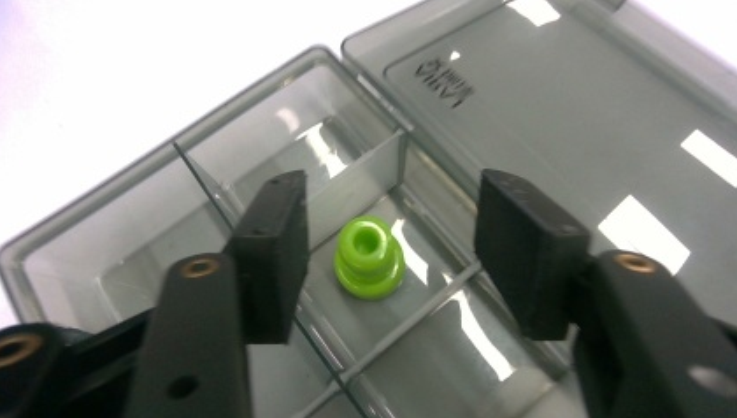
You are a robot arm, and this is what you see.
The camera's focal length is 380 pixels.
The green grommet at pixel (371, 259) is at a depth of 12 cm.
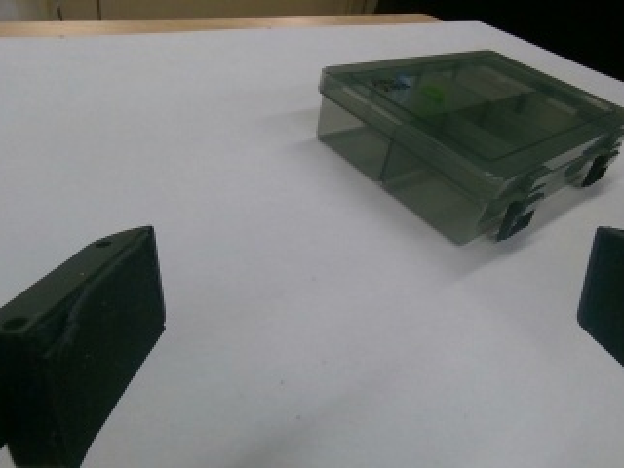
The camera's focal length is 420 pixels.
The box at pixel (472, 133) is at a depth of 24 cm.
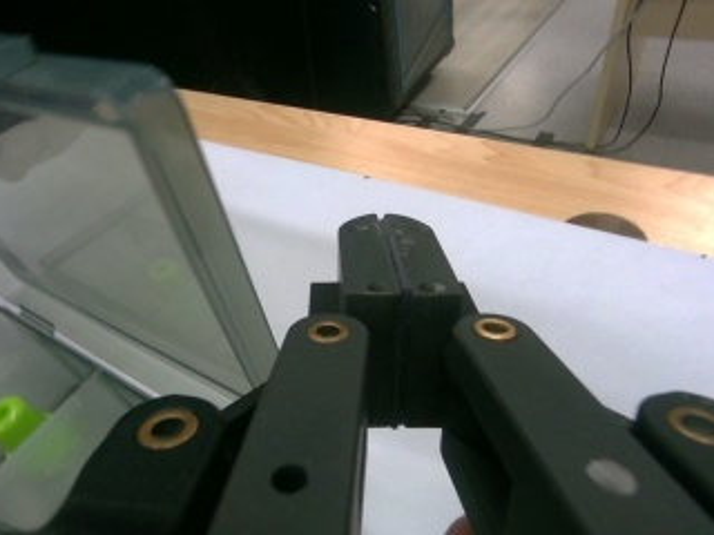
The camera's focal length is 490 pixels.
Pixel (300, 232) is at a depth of 31 cm.
